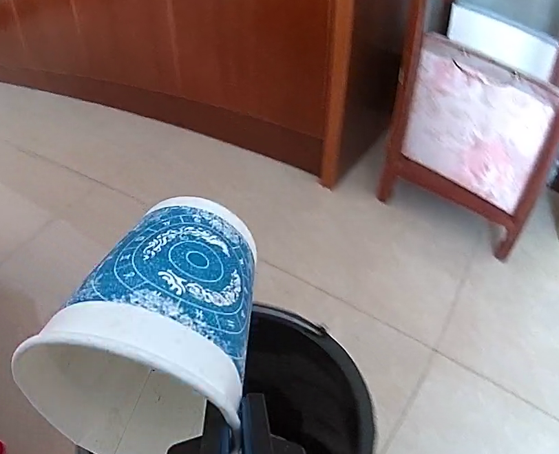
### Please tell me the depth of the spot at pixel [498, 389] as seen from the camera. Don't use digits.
Fifty-eight centimetres.

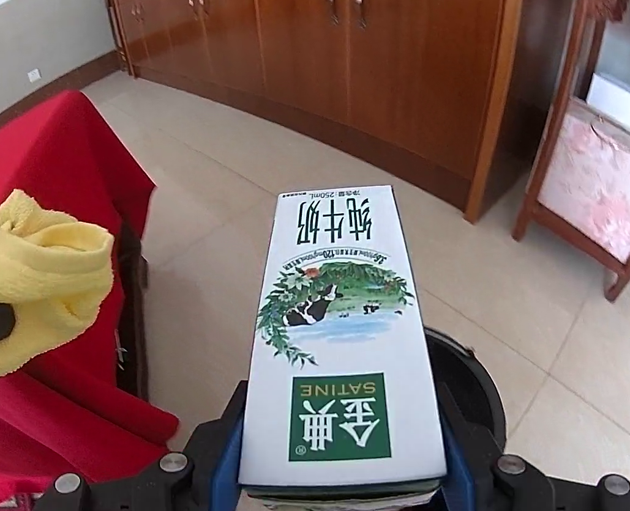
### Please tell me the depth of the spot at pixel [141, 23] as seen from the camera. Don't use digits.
One hundred sixty-one centimetres.

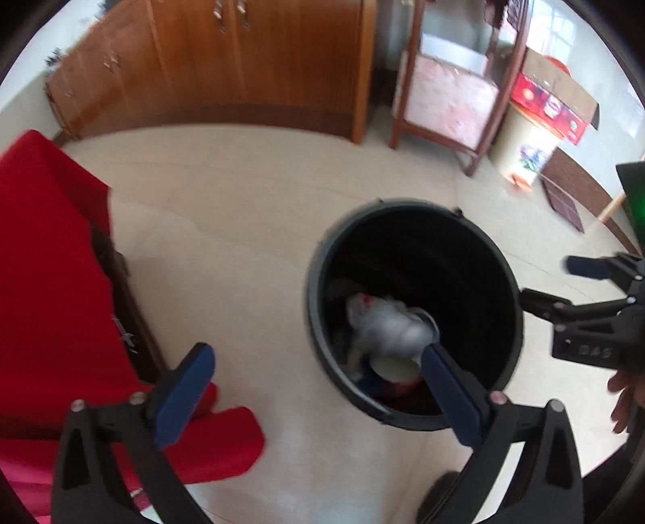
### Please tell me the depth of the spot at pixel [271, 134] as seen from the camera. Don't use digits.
Seventy-seven centimetres.

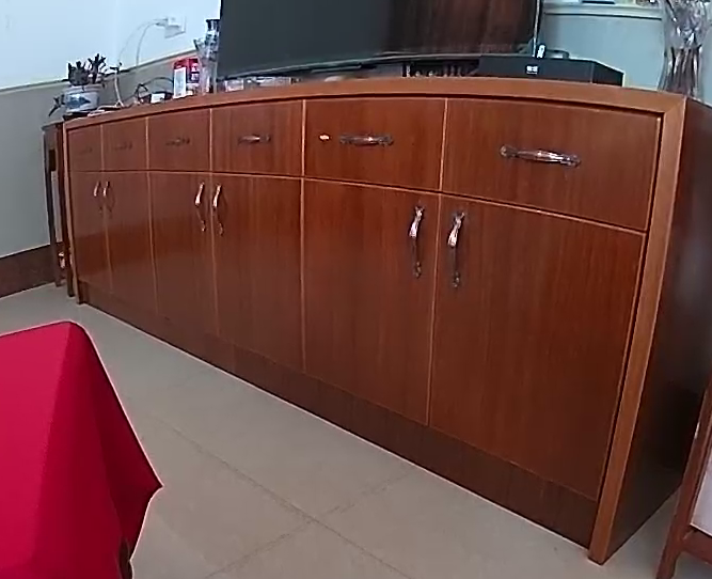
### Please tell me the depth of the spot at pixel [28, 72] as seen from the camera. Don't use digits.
Two hundred seventy centimetres.

